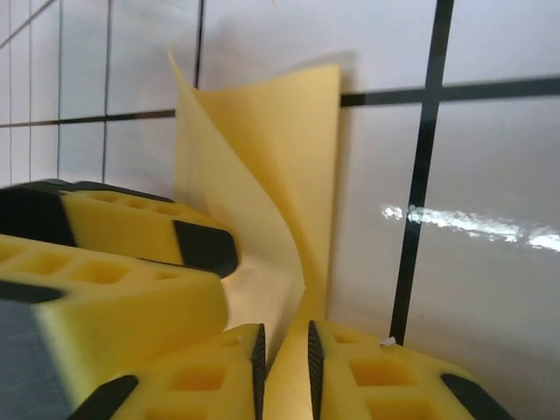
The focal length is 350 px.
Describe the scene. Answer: A close-up view shows yellow and black gripper fingers around a thin, folded yellow sheet. The sheet rests on a shiny white surface marked with a grid of black lines. A bright reflection shows on the surface at the right.
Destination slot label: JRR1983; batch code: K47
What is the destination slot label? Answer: JRR1983
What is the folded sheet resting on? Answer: The white gridded surface
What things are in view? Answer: A folded yellow sheet, yellow and black gripper fingers, and a white surface with black grid lines.
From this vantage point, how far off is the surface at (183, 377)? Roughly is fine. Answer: Roughly 3 inches from the viewpoint.
